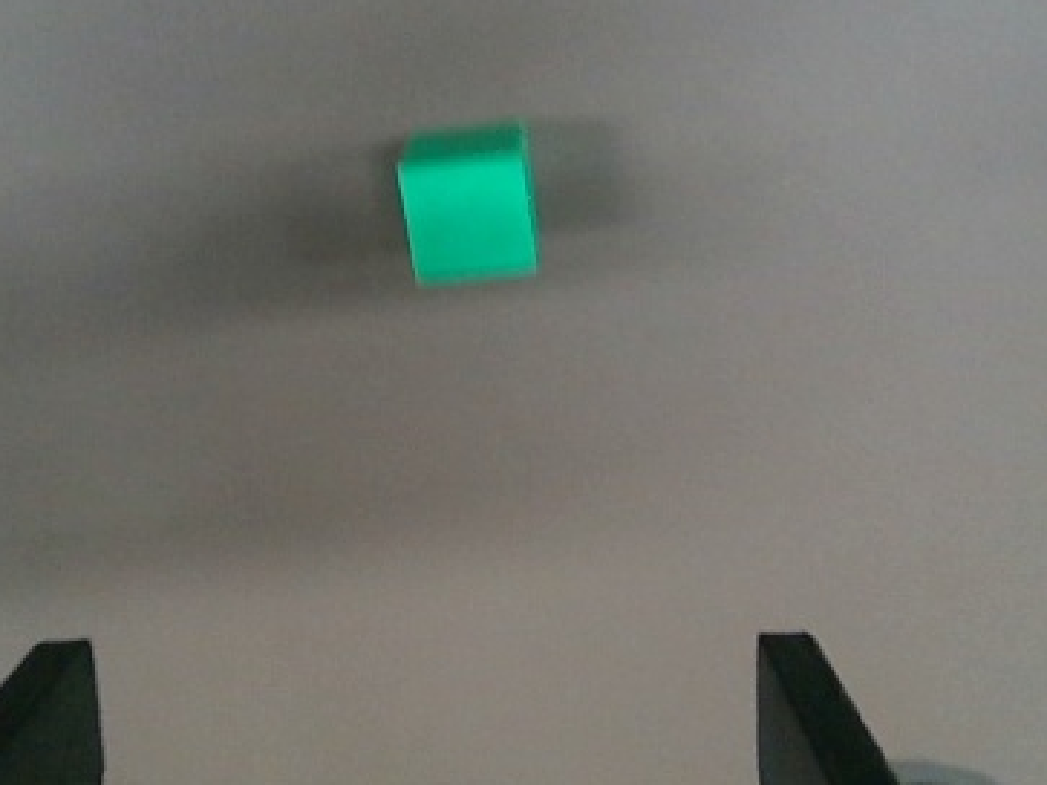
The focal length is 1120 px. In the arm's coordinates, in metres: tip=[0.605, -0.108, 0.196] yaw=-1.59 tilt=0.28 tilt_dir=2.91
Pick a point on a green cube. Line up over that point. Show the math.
Green cube: pixel (468, 186)
Going straight down, the gripper lands at: (494, 227)
Error right in the picture: about -0.007 m
Error up in the picture: about 0.012 m
Picture right, in the arm's axes = (cos(yaw), sin(yaw)) = (cos(-1.59), sin(-1.59)) = (-0.019, -1.000)
Picture up, in the arm's axes = (-sin(yaw), cos(yaw)) = (1.000, -0.019)
Move = error right * picture right + error up * picture up = -0.007 * (-0.019, -1.000) + 0.012 * (1.000, -0.019) = (0.012, 0.007) m
New position = tip + move = (0.605, -0.108) + (0.012, 0.007) = (0.617, -0.101) m
Distance to move = sqrt(0.012^2 + 0.007^2) = 0.014 m
Already lined up (within 0.02 m)? 0.014 < 0.02, so yes
